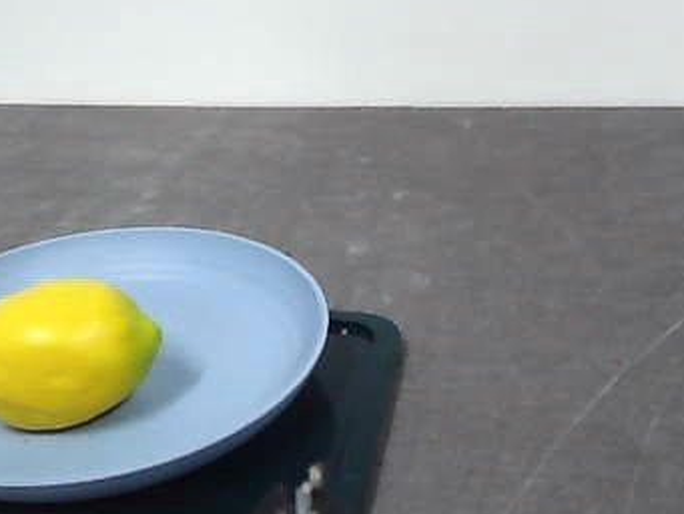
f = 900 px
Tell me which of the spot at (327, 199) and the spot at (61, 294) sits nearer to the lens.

the spot at (61, 294)

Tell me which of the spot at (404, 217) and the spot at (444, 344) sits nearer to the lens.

the spot at (444, 344)

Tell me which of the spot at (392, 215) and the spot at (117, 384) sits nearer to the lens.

the spot at (117, 384)

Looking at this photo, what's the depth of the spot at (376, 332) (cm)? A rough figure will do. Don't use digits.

forty-two centimetres

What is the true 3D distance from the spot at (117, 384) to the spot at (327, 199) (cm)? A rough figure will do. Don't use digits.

twenty-seven centimetres

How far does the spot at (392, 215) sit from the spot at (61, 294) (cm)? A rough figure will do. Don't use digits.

twenty-six centimetres

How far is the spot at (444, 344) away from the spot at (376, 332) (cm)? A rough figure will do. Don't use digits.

three centimetres

